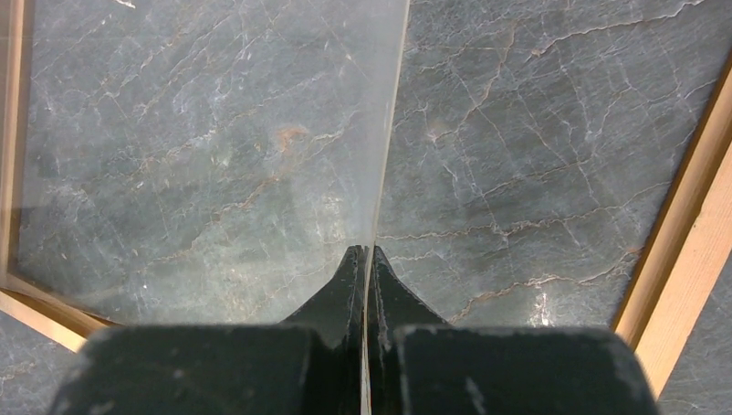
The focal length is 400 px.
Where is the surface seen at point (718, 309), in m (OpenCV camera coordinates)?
(0.148, 0.043, 0.162)

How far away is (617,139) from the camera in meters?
0.168

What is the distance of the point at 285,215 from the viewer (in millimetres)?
227

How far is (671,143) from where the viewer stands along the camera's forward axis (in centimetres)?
16.2

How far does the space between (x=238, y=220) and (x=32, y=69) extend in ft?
0.647

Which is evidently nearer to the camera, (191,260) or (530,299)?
(530,299)

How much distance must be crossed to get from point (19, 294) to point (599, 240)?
39.7 cm

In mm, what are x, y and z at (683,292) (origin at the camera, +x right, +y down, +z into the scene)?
(134, 36, 163)

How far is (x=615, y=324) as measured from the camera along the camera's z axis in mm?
176

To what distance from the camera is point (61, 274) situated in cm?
29.9

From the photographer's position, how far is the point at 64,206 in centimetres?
28.8

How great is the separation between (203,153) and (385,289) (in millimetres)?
185

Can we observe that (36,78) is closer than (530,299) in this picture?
No

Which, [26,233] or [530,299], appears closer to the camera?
[530,299]

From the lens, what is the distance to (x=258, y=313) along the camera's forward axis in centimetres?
24.1

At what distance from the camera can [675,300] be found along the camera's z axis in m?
0.164

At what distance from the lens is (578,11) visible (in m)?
0.167

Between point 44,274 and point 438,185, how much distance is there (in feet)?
1.023

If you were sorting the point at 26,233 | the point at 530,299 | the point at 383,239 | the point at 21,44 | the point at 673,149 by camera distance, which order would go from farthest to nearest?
the point at 26,233 > the point at 21,44 > the point at 383,239 > the point at 530,299 > the point at 673,149

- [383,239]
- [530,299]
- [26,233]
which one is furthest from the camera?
[26,233]

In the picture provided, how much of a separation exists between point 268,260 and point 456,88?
0.466ft

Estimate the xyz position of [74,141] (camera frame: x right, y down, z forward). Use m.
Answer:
(-0.204, -0.046, 0.276)

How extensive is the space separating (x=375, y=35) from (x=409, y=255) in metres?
0.113
